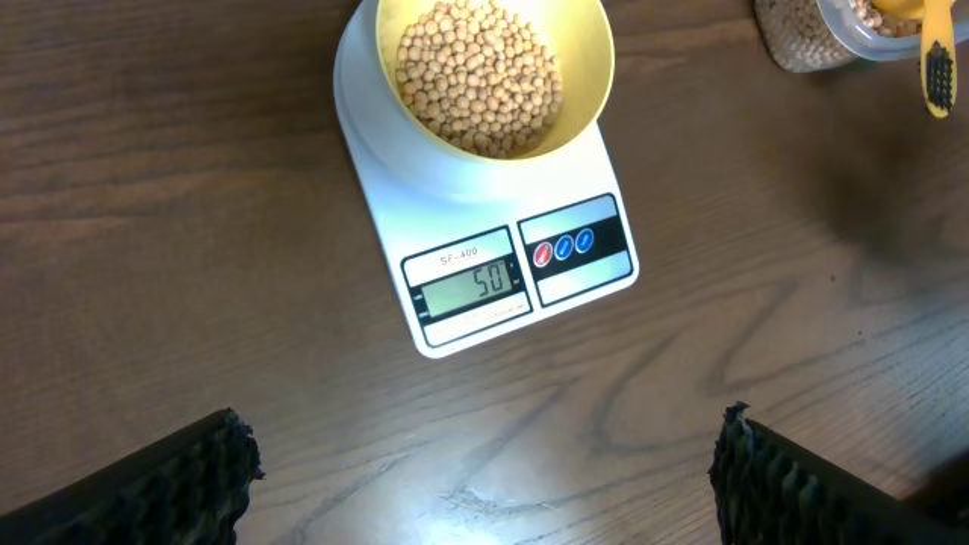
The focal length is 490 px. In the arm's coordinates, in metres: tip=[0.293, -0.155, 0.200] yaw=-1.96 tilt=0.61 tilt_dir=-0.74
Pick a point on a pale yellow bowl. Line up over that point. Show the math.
Pale yellow bowl: at (583, 91)
Where the gripper would land: (404, 366)
Gap right in the image ≈ 0.086 m
Gap up in the image ≈ 0.151 m
Image right, in the arm's axes = (cos(yaw), sin(yaw)) = (cos(-1.96), sin(-1.96)) = (-0.379, -0.925)
Image up, in the arm's axes = (-sin(yaw), cos(yaw)) = (0.925, -0.379)
Move = gap right × image right + gap up × image up = 0.086 × (-0.379, -0.925) + 0.151 × (0.925, -0.379) = (0.107, -0.137) m
Target = tip + move = (0.293, -0.155) + (0.107, -0.137) = (0.400, -0.292) m
Distance to move = √(0.107² + (-0.137)²) = 0.174 m
Already lined up (within 0.02 m)? 0.174 ≥ 0.02, so no
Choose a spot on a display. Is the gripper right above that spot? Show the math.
Display: at (473, 283)
Where the gripper would land: (404, 366)
Gap right in the image ≈ 0.037 m
Gap up in the image ≈ 0.050 m
Image right, in the arm's axes = (cos(yaw), sin(yaw)) = (cos(-1.96), sin(-1.96)) = (-0.379, -0.925)
Image up, in the arm's axes = (-sin(yaw), cos(yaw)) = (0.925, -0.379)
Move = gap right × image right + gap up × image up = 0.037 × (-0.379, -0.925) + 0.050 × (0.925, -0.379) = (0.032, -0.053) m
Target = tip + move = (0.293, -0.155) + (0.032, -0.053) = (0.325, -0.208) m
Distance to move = √(0.032² + (-0.053)²) = 0.062 m
Lined up (within 0.02 m)? 0.062 ≥ 0.02, so no
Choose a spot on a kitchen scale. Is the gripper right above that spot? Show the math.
Kitchen scale: at (500, 227)
Where the gripper would land: (404, 366)
Gap right in the image ≈ 0.051 m
Gap up in the image ≈ 0.083 m
Image right, in the arm's axes = (cos(yaw), sin(yaw)) = (cos(-1.96), sin(-1.96)) = (-0.379, -0.925)
Image up, in the arm's axes = (-sin(yaw), cos(yaw)) = (0.925, -0.379)
Move = gap right × image right + gap up × image up = 0.051 × (-0.379, -0.925) + 0.083 × (0.925, -0.379) = (0.057, -0.079) m
Target = tip + move = (0.293, -0.155) + (0.057, -0.079) = (0.350, -0.234) m
Distance to move = √(0.057² + (-0.079)²) = 0.097 m
Lined up (within 0.02 m)? 0.097 ≥ 0.02, so no
